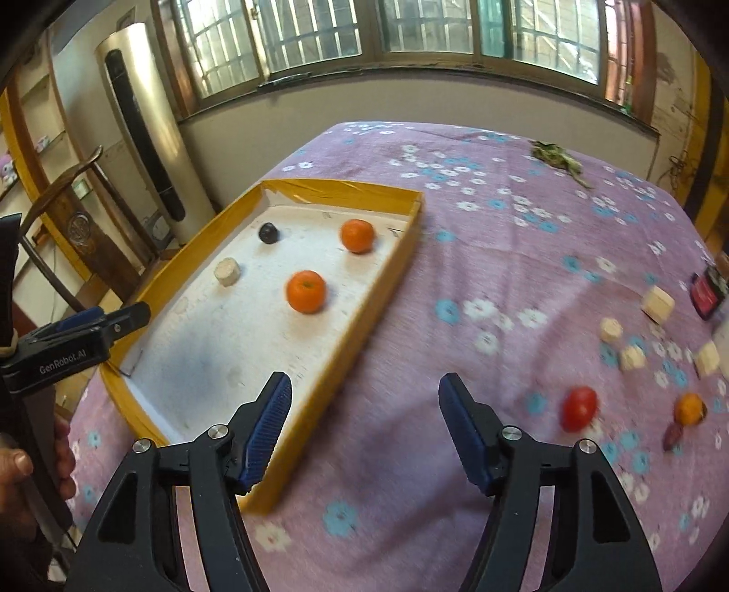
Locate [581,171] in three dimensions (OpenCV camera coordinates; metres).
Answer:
(0.418, -0.252, 0.367)

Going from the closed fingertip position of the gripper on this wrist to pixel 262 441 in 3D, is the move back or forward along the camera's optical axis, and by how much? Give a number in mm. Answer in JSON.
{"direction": "back", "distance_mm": 49}

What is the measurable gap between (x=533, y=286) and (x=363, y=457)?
0.672 ft

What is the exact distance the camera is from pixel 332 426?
17.5cm

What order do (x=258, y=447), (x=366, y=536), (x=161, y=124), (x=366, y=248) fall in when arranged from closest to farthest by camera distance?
1. (x=258, y=447)
2. (x=366, y=536)
3. (x=366, y=248)
4. (x=161, y=124)

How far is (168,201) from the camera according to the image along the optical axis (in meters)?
1.42

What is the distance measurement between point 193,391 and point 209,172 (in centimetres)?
201.1

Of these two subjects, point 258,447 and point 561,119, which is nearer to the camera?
point 258,447

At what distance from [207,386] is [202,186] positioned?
1.96 meters

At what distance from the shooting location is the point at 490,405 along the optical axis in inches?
6.61

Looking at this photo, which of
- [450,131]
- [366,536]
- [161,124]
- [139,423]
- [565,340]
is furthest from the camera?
[161,124]

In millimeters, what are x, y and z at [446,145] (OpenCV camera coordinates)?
(154, -290, 439)

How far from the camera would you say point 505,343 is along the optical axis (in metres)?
0.19

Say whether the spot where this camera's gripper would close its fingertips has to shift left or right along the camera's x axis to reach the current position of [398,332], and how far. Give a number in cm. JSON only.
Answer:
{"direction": "right", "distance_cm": 2.7}

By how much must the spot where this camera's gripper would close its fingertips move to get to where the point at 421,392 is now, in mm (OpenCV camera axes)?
(40, 24, 54)

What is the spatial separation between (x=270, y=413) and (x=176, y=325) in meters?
0.23

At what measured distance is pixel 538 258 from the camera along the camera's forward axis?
24.4 centimetres

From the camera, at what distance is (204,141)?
144.1 cm

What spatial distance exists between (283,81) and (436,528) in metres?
1.60

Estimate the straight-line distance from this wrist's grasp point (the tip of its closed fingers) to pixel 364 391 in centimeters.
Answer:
6.4

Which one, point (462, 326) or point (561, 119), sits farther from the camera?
point (561, 119)

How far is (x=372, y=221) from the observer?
31.0 cm

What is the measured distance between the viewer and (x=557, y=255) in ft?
0.80

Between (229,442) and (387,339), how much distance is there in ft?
0.51

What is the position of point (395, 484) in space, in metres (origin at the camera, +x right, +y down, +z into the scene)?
(0.021, 0.111, 0.146)

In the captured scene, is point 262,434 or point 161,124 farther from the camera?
point 161,124

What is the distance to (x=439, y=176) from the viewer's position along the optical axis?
372 millimetres
